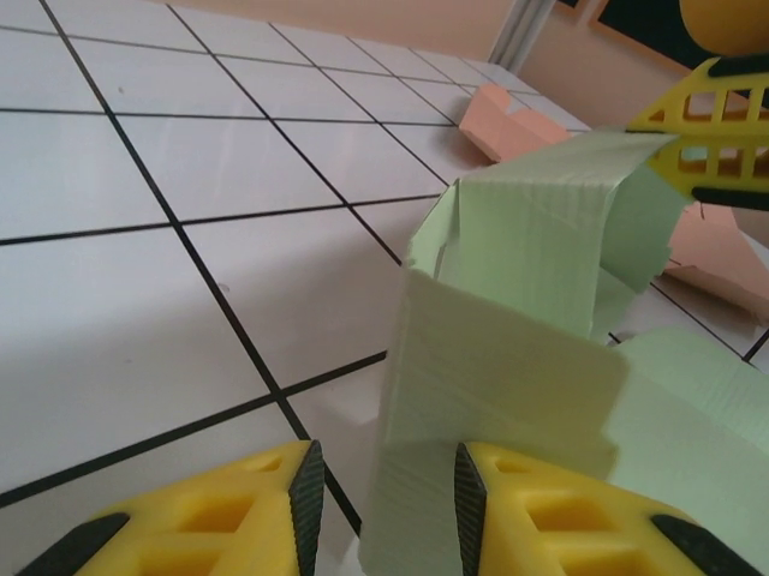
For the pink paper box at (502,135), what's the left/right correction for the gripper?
11.0 cm to the right
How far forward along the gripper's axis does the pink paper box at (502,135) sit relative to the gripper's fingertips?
39.8 cm
